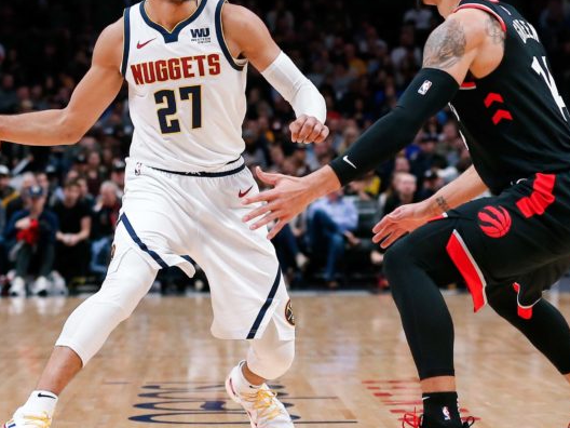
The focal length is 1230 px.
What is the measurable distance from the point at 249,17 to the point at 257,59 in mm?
192

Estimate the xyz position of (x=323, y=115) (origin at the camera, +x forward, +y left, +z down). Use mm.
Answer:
(5373, -168, -432)

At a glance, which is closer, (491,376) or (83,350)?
(83,350)

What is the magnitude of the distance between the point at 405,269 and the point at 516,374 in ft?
10.8

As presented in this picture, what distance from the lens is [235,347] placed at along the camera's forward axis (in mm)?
9324

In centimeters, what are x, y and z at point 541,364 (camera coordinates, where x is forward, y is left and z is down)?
(817, -170, 100)

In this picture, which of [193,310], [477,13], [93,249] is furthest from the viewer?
[93,249]

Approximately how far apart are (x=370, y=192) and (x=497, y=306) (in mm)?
11178

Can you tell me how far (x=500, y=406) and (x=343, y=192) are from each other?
9876mm

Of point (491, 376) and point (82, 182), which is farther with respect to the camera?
point (82, 182)

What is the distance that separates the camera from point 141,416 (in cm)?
617

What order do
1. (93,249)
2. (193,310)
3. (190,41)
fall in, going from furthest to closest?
1. (93,249)
2. (193,310)
3. (190,41)

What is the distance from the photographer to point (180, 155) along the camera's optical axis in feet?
18.2

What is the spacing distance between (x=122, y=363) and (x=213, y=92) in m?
3.41

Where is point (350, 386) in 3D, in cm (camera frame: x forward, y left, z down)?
(724, -38, 101)

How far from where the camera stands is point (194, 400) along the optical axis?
6.77 m

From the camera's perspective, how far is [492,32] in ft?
15.2

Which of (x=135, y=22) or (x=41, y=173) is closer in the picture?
(x=135, y=22)

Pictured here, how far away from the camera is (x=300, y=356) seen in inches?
347

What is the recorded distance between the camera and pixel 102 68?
5.55 m

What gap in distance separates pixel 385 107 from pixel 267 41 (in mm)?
14318

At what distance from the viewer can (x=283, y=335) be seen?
5.56 metres

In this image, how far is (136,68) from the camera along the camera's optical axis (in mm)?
5457
